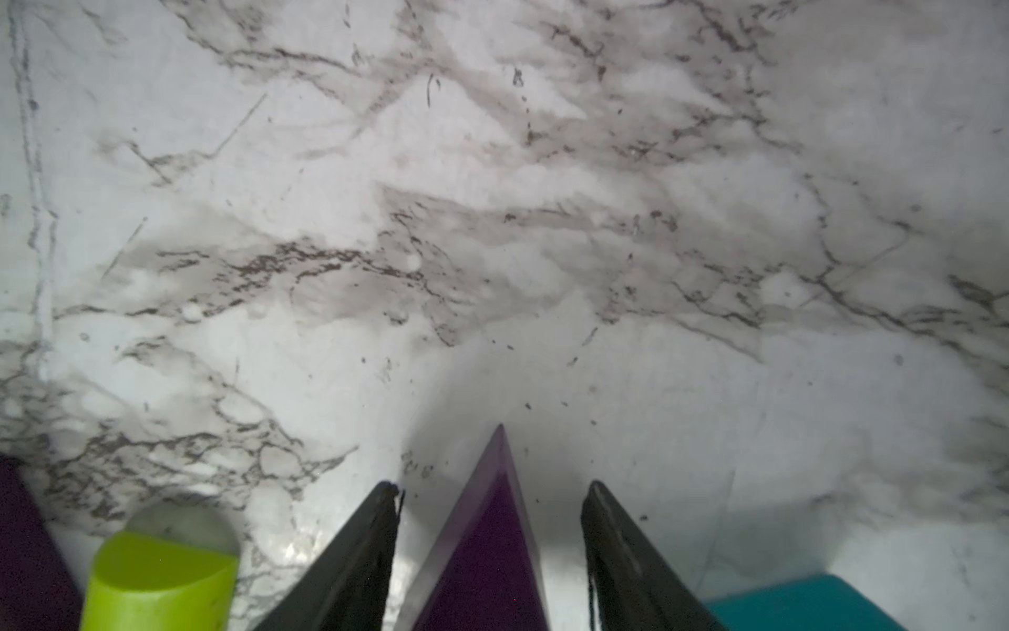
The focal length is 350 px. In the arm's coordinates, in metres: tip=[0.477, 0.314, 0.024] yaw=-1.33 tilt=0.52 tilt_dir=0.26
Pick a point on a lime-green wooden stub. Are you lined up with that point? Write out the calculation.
Lime-green wooden stub: at (158, 572)
Where the gripper would land: (497, 501)
Error right in the image ≈ -0.088 m
Error up in the image ≈ -0.014 m
Image right, in the arm's axes = (cos(yaw), sin(yaw)) = (cos(-1.33), sin(-1.33)) = (0.238, -0.971)
Image up, in the arm's axes = (-sin(yaw), cos(yaw)) = (0.971, 0.238)
Move = error right · image right + error up · image up = -0.088 · (0.238, -0.971) + (-0.014) · (0.971, 0.238) = (-0.035, 0.082) m
New position = tip + move = (0.477, 0.314) + (-0.035, 0.082) = (0.442, 0.396) m
Length of the move = √((-0.035)² + 0.082²) = 0.089 m
Lined up (within 0.02 m)? 0.089 ≥ 0.02, so no
